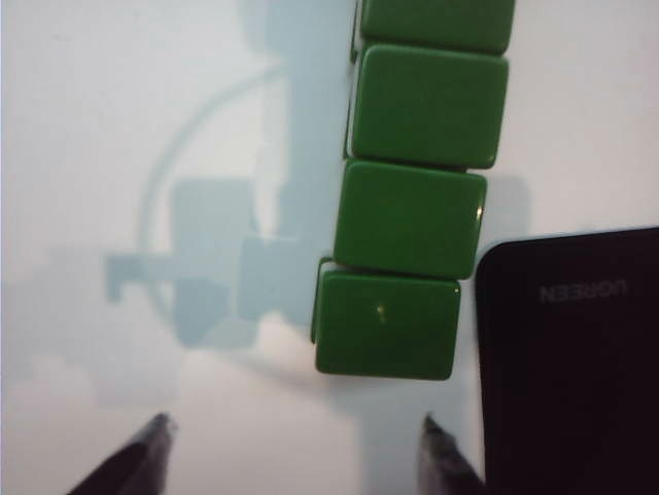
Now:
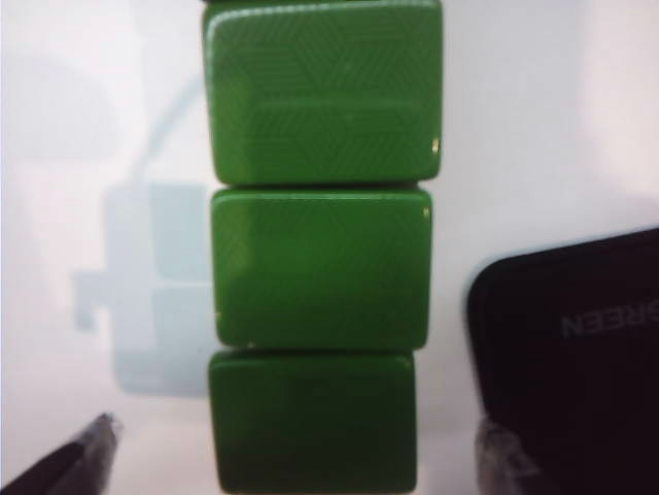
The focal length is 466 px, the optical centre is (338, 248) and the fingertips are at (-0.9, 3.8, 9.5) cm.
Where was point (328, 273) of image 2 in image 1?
[418, 221]
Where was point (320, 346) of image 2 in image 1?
[403, 270]
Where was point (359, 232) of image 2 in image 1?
[441, 197]
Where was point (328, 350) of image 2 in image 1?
[407, 274]
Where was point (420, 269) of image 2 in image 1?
[475, 226]
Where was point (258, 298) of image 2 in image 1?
[369, 233]
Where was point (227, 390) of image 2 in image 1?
[335, 295]
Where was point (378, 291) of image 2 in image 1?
[447, 237]
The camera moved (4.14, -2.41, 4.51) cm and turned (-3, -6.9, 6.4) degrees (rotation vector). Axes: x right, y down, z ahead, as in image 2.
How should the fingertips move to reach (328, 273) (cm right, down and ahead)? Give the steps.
In image 1: (418, 221)
Lens distortion: small
Corrected for the turn = (418, 221) rotated by (3, 6.9, -6.4) degrees = (473, 183)
Parallax in x = 473 - 328 = 145 px
Pixels from centre = 473 - 338 = 135 px
Depth = (focal length * move right - pixels from centre * move ahead) / parallax = (466 * 4.14 - 135 * 4.51) / 145 = (1929.24 - 608.85) / 145 = 1320.39 / 145 = 9.1 cm
Right of the camera = (x - centre x) * depth / focal length = (328 - 338) * 9.1 / 466 = -0.2 cm
Down from the camera = (y - centre y) * depth / focal length = (273 - 248) * 9.1 / 466 = 0.5 cm
From the fingertips = (right, down, depth) - fingertips = (-0.2, 0.5, 9.1) - (-0.9, 3.8, 9.5) = (0.7, -3.3, -0.4) cm
Would the fingertips close on that exact spot? no
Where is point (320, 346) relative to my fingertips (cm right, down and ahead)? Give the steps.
In image 1: (403, 270)
Lens distortion: small
Corrected for the turn = (403, 270) rotated by (3, 6.9, -6.4) degrees = (462, 235)
Parallax in x = 462 - 320 = 142 px
Pixels from centre = 462 - 338 = 124 px
Depth = (focal length * move right - pixels from centre * move ahead) / parallax = (466 * 4.14 - 124 * 4.51) / 142 = (1929.24 - 559.24) / 142 = 1370 / 142 = 9.6 cm
Right of the camera = (x - centre x) * depth / focal length = (320 - 338) * 9.6 / 466 = -0.4 cm
Down from the camera = (y - centre y) * depth / focal length = (346 - 248) * 9.6 / 466 = 2.0 cm
From the fingertips = (right, down, depth) - fingertips = (-0.4, 2.0, 9.6) - (-0.9, 3.8, 9.5) = (0.5, -1.8, 0.1) cm
Would the fingertips close on that exact spot? maybe
